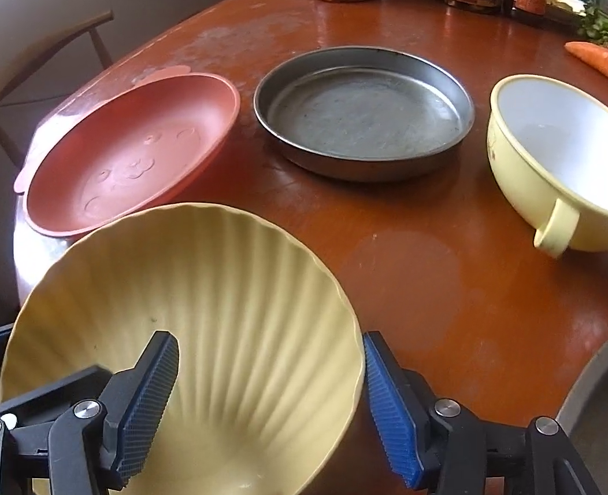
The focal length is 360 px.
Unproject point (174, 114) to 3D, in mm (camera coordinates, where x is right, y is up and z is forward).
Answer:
(-93, 98, 236)

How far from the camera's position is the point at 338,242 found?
17.1 centimetres

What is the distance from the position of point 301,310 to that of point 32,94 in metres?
1.023

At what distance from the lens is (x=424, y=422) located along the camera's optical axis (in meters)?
0.073

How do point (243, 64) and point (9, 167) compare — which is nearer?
point (243, 64)

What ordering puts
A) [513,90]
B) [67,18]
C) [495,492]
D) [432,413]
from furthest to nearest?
[67,18] > [513,90] > [495,492] > [432,413]

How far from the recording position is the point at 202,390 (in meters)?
0.133

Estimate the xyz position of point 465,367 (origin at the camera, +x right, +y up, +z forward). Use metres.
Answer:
(0.068, -0.049, 0.131)

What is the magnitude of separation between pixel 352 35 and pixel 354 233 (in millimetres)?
241

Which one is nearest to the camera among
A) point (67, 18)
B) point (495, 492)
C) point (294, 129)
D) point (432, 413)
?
point (432, 413)

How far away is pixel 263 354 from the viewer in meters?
0.135

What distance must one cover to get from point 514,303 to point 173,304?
155mm

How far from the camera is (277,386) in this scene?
5.07 inches

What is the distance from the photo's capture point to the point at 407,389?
0.087 metres

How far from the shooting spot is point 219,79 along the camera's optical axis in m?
0.217

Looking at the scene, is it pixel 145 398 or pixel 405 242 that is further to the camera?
pixel 405 242

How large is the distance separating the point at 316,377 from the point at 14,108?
1028 mm

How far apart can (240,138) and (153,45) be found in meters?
0.257

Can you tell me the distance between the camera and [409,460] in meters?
0.069

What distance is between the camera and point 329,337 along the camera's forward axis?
123 mm

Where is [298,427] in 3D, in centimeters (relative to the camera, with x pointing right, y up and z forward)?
(-0.1, -6.4, 11.7)

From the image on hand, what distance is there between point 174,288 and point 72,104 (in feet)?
0.962

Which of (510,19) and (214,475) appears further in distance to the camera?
(510,19)
